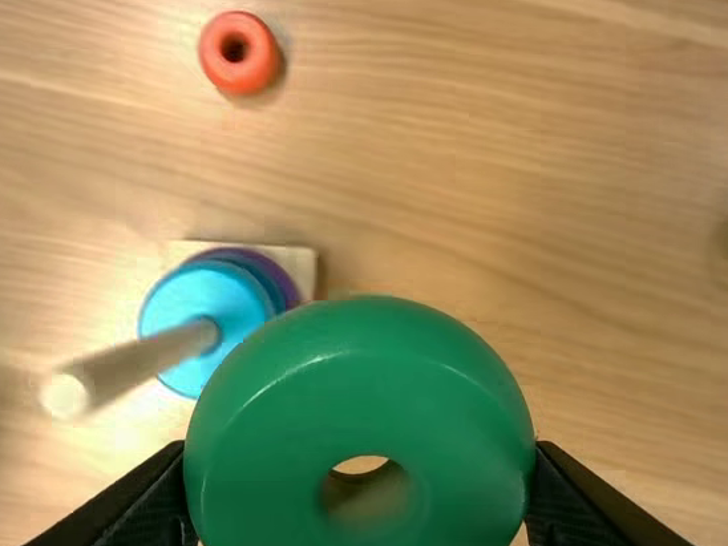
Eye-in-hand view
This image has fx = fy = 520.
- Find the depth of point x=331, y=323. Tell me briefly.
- Looks like 7.8 centimeters.
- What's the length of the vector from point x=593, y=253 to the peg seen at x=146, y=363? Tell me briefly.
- Around 25.8 centimeters.
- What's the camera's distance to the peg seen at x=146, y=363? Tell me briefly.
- 14.9 centimeters, roughly.
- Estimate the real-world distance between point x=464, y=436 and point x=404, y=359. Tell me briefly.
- 1.6 centimeters
